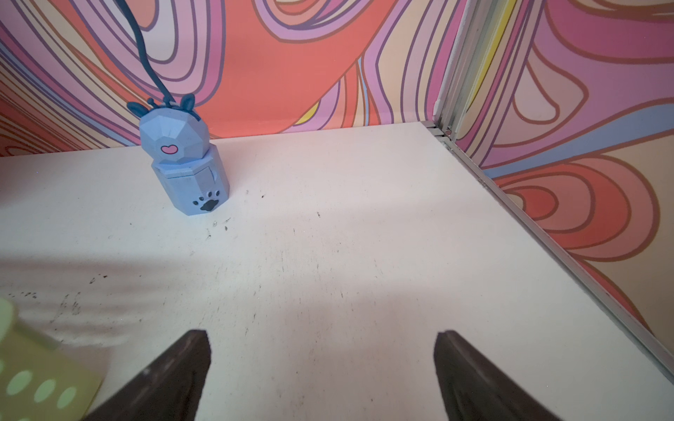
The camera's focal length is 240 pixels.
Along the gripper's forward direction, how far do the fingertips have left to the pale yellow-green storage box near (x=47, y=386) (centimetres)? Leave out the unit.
0.6
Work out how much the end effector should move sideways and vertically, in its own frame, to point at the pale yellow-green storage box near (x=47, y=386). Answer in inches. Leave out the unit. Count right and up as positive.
(-5.6, -1.6)
